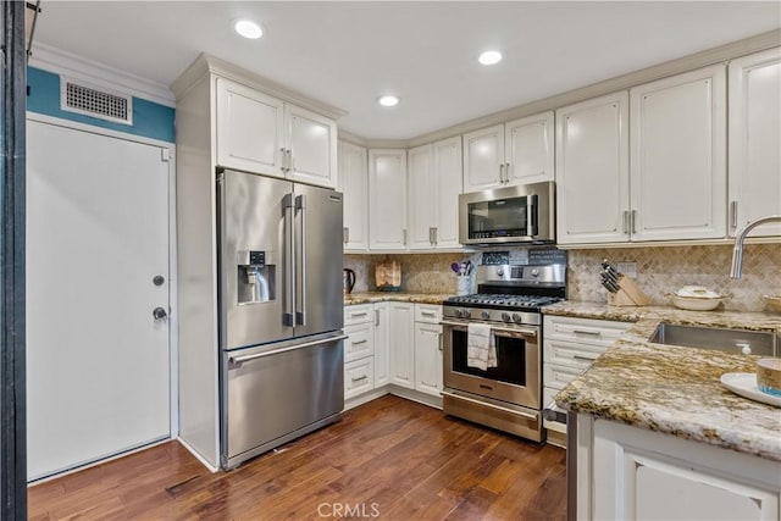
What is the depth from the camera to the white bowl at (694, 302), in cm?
228.5
